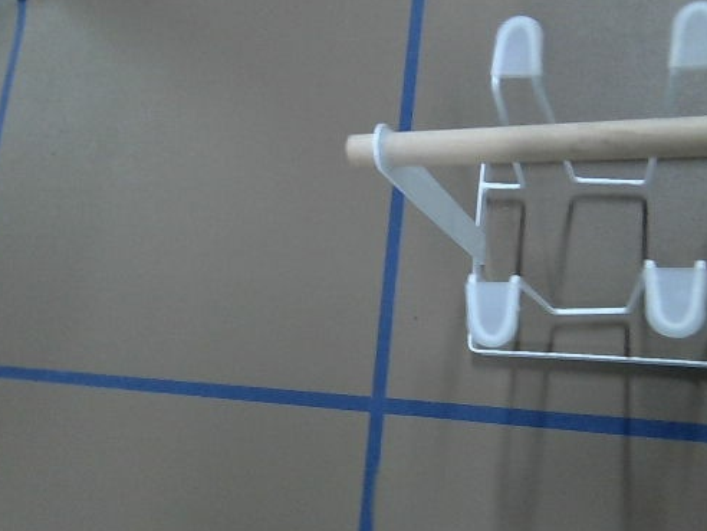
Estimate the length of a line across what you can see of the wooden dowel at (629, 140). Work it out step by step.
Physical size ≈ 1.3 cm
Edge pixels: (629, 121), (630, 159)
Size in the image = √((630 − 629)² + (159 − 121)²) = 38 px
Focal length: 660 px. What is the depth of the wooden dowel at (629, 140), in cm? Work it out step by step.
Distance = focal length × physical size ÷ size in the image = 660 × 1.3 ÷ 38 = 22.6 cm
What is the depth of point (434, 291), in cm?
42.7
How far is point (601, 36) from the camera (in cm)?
42.6
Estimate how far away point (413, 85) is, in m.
0.47
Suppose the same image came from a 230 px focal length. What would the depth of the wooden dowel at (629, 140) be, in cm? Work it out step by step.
Distance = focal length × physical size ÷ size in the image = 230 × 1.3 ÷ 38 = 7.9 cm
